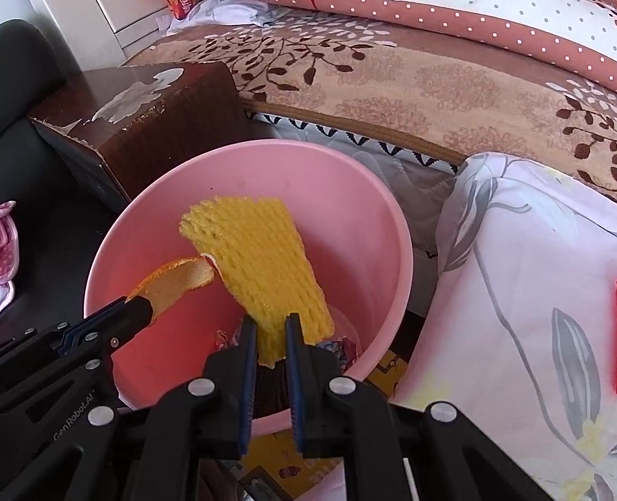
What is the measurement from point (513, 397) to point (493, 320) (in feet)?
0.164

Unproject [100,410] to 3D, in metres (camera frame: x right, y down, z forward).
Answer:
(-0.049, 0.040, 0.061)

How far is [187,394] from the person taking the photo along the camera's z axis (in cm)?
7.2

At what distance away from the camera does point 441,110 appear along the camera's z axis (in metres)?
0.300

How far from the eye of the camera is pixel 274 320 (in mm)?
118

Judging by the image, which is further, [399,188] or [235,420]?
[399,188]

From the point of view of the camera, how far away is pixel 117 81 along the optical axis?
0.375m

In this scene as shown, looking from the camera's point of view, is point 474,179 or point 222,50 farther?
point 222,50

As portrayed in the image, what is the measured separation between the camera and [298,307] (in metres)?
0.126

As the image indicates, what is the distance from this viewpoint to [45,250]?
457 millimetres

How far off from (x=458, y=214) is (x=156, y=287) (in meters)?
0.254

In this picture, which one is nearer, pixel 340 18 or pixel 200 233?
pixel 200 233

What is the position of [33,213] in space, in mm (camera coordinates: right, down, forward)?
(-570, -77, 502)

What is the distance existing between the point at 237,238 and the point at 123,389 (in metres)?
0.113

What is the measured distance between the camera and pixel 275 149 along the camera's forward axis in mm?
256

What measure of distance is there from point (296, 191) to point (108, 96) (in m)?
0.303

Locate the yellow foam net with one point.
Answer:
(259,275)

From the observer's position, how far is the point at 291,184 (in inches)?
10.97
